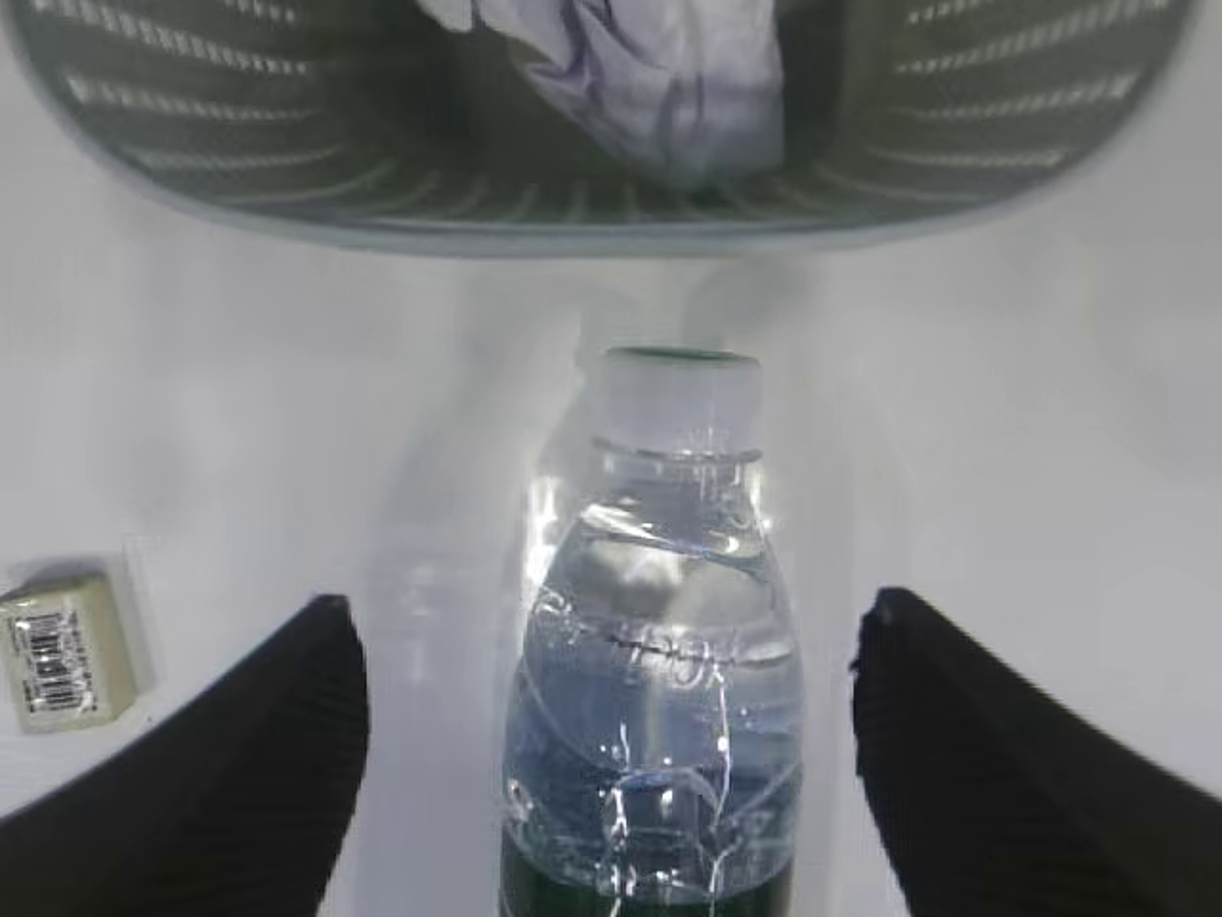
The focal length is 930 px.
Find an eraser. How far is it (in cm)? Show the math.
Pixel: (67, 652)
Edges: (46, 583), (83, 726)
Size in the image = √((83 − 46)² + (726 − 583)²) = 148 px
Real size ≈ 3.3 cm
Depth = focal length × real size / size in the image = 930 × 3.3 / 148 = 20.7 cm
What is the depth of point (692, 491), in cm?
17.6
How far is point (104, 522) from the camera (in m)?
0.22
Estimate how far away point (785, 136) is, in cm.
20.1
